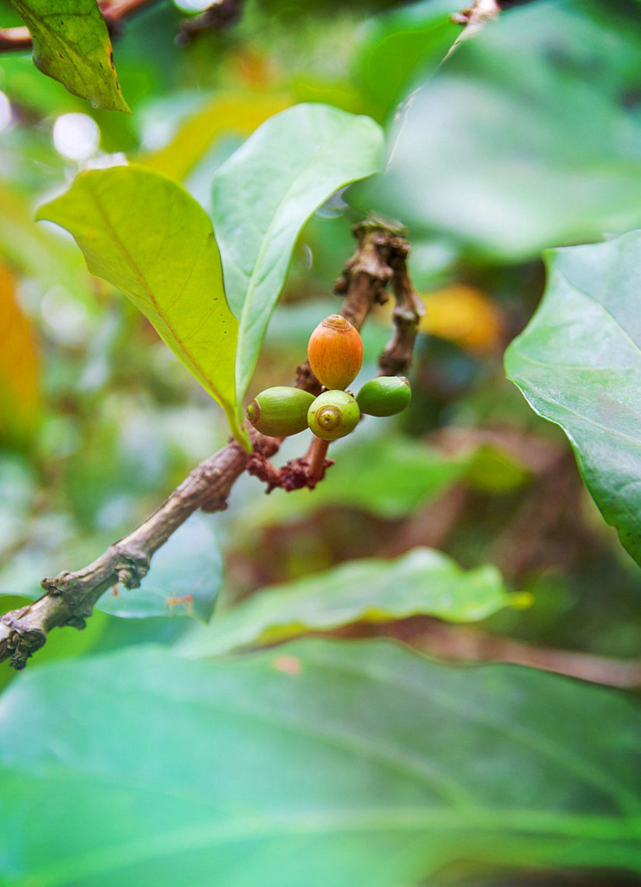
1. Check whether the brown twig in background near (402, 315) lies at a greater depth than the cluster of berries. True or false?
true
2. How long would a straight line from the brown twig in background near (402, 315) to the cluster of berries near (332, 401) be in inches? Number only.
2.2
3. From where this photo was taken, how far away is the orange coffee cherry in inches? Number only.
6.5
